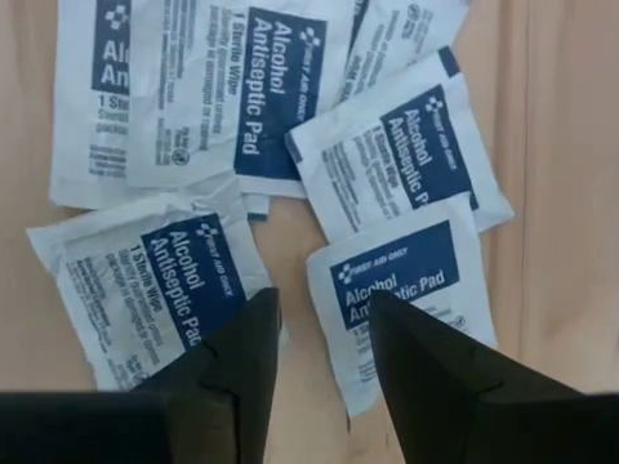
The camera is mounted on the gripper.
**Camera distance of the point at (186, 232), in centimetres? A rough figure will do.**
9cm.

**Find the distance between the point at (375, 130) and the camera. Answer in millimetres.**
102mm.

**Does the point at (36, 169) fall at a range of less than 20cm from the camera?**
Yes.

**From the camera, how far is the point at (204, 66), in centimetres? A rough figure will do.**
9cm.

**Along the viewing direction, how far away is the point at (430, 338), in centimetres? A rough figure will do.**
8cm.

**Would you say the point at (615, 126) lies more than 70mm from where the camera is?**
Yes.

